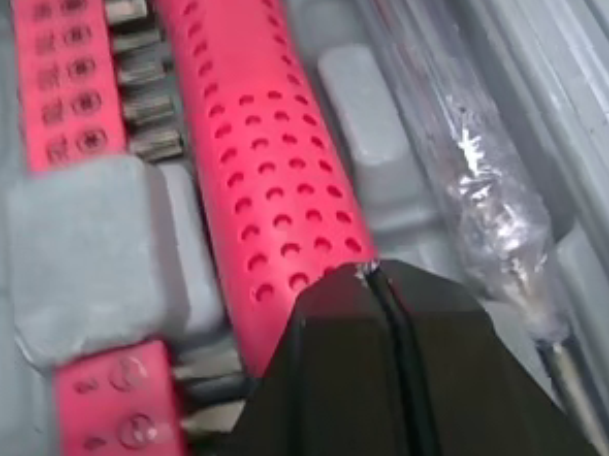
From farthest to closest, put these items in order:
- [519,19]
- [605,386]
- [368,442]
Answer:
[519,19]
[605,386]
[368,442]

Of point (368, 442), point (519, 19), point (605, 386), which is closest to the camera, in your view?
point (368, 442)

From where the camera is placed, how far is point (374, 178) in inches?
5.09

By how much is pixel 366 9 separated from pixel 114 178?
53mm

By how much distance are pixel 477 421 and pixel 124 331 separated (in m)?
0.060

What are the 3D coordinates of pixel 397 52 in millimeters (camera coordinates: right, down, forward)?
(15, -29, 135)

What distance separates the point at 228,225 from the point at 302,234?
0.45 inches

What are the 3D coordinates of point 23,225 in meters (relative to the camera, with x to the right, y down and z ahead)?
(-0.042, 0.000, 0.119)

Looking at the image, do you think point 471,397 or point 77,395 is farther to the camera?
point 77,395

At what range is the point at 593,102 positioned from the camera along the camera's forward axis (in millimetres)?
120

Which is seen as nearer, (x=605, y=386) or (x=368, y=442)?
(x=368, y=442)

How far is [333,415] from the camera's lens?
66 millimetres

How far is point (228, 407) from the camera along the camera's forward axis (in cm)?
11.2

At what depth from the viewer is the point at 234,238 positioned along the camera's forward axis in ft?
0.382

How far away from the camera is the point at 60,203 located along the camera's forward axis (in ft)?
0.397

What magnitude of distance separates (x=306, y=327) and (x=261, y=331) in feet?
0.106

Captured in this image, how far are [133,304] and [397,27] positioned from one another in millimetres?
64

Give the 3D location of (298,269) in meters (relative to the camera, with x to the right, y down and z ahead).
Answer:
(-0.001, 0.006, 0.111)

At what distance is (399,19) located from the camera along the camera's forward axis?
0.136m

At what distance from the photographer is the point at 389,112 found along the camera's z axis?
0.134 m

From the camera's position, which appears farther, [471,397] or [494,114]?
[494,114]

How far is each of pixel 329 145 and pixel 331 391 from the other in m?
0.064

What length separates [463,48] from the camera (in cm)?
13.4
